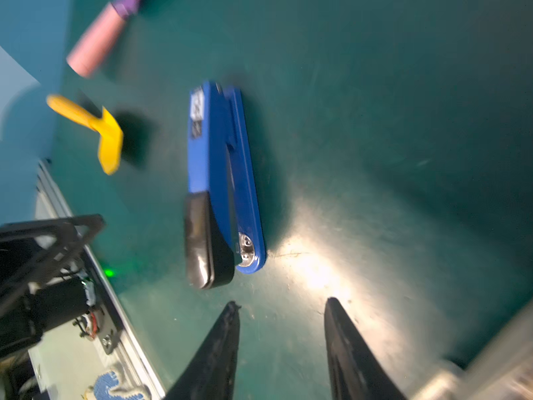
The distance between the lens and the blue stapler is 16.1 cm.
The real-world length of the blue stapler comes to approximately 14.0 cm.
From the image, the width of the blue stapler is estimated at 5.3 cm.
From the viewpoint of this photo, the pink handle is 28.6 cm away.
